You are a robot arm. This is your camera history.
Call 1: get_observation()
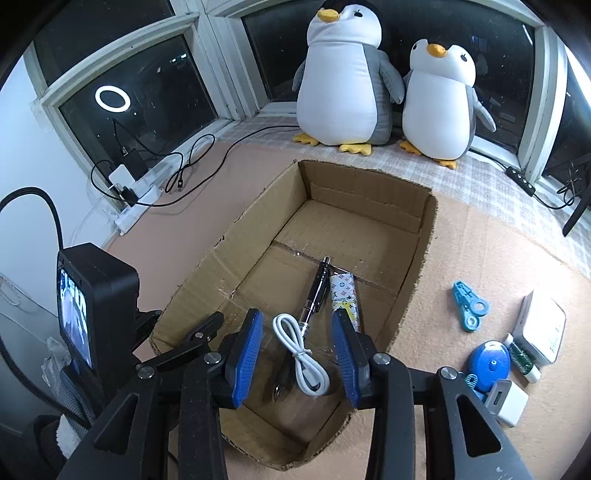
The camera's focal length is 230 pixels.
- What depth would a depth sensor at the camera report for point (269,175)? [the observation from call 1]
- 0.359 meters
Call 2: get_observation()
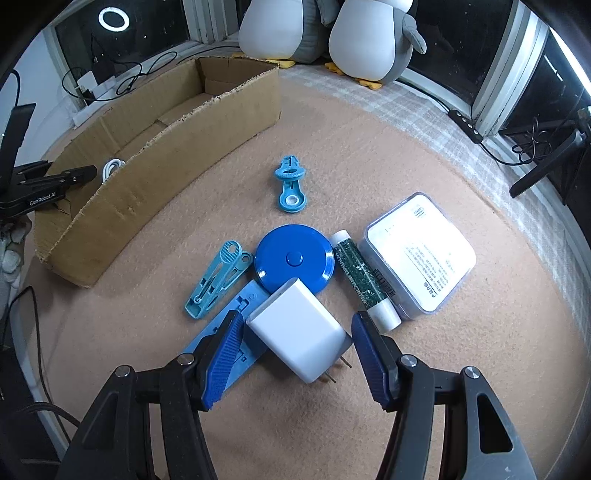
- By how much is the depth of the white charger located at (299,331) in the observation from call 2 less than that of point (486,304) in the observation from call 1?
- 0.042 meters
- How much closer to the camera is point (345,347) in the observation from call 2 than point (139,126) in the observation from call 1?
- 0.269 meters
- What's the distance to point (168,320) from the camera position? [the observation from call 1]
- 0.184 meters
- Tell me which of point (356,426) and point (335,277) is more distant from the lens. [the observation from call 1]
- Point (335,277)
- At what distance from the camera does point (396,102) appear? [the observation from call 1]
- 0.273 meters
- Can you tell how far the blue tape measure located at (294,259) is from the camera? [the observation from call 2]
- 0.138 meters
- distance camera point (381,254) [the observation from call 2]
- 0.128 meters
